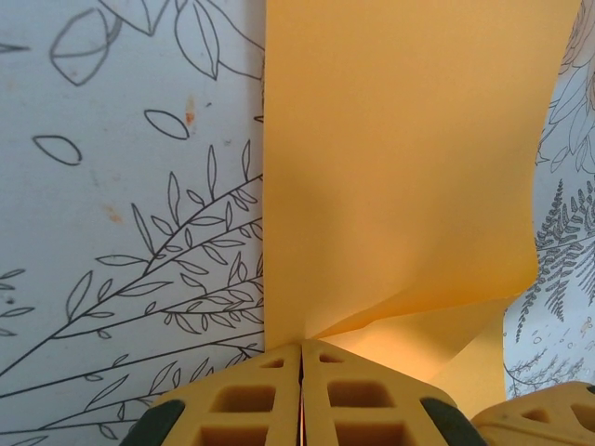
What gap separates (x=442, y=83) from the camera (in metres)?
0.084

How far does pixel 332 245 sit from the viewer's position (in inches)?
3.32

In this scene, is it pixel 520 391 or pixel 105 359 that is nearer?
pixel 105 359

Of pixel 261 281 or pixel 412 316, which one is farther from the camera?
pixel 412 316

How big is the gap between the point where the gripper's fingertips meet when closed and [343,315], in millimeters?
16

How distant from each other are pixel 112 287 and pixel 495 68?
0.328 feet

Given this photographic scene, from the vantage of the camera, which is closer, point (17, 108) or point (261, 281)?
point (17, 108)

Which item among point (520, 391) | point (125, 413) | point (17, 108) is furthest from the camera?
point (520, 391)

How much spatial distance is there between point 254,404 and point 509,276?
10.6 cm

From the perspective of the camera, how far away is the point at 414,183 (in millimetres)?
91

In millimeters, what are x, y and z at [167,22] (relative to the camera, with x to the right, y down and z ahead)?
(-18, -29, 53)

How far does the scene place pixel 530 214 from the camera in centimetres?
12.6

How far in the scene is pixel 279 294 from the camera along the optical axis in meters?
0.083

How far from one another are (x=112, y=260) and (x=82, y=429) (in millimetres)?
36

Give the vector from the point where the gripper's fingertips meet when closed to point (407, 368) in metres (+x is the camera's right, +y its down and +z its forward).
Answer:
(0.036, 0.013, 0.026)

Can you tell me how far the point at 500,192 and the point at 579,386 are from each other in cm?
5.5

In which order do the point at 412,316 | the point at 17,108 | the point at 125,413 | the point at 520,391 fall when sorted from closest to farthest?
the point at 17,108
the point at 125,413
the point at 412,316
the point at 520,391

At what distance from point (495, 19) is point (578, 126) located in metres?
0.066

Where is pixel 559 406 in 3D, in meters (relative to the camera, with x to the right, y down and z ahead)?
(0.062, 0.043, 0.085)

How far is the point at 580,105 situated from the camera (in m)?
0.120

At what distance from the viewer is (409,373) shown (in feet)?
0.398

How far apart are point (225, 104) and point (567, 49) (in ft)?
0.345

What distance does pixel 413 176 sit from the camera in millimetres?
90

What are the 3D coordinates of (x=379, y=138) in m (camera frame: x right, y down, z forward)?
(0.019, -0.019, 0.080)

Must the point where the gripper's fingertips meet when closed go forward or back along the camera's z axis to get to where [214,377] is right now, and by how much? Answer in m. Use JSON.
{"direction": "back", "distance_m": 0.021}

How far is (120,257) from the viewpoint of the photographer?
0.204ft

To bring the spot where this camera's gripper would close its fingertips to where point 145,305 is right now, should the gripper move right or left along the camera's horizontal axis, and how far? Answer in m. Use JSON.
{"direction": "left", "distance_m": 0.029}
